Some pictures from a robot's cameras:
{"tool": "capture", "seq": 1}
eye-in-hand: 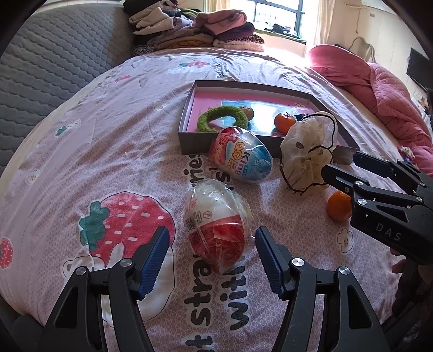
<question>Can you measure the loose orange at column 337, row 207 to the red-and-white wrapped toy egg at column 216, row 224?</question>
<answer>14 cm</answer>
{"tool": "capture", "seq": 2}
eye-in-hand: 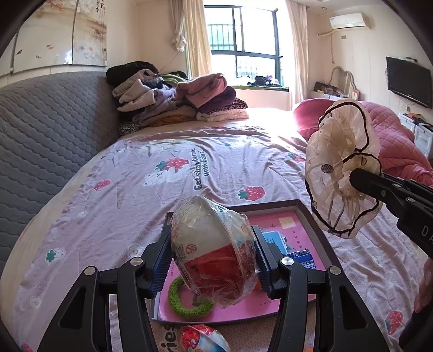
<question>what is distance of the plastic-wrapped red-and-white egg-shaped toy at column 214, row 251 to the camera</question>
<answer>8 cm</answer>
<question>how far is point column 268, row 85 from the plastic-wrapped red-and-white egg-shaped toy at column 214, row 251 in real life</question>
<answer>319 cm</answer>
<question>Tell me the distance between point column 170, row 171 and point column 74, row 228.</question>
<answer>35 cm</answer>
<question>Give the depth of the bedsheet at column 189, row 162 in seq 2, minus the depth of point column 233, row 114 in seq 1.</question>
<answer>34 cm</answer>
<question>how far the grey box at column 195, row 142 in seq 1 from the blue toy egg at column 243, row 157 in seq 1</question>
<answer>8 cm</answer>
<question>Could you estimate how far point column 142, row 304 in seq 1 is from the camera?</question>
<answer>11 cm</answer>
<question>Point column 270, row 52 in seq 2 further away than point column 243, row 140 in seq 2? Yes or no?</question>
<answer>Yes</answer>
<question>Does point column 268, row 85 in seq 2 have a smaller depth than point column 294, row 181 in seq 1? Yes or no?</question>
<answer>No</answer>
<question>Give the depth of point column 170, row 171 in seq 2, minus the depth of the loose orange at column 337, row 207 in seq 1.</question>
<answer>38 cm</answer>
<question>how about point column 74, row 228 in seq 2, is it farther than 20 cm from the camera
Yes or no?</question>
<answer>Yes</answer>
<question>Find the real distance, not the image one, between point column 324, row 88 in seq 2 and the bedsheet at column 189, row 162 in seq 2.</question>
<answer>309 cm</answer>
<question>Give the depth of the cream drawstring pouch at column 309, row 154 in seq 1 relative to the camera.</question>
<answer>17 cm</answer>
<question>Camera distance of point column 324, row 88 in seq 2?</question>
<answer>215 cm</answer>
